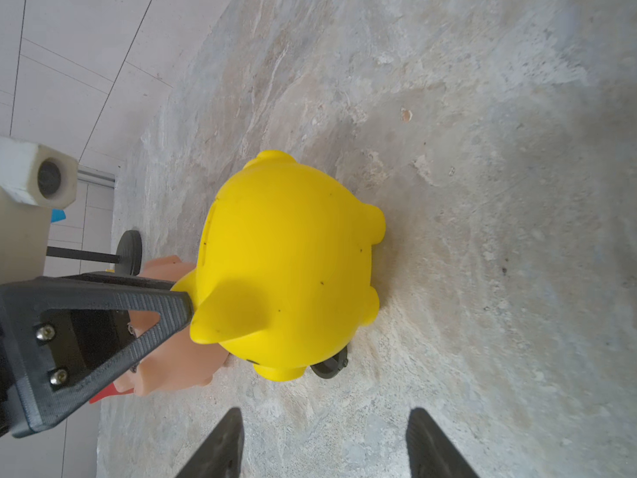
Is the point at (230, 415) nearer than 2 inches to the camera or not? no
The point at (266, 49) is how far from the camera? about 13.8 inches
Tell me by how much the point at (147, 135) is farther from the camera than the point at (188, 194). about 7.3 inches
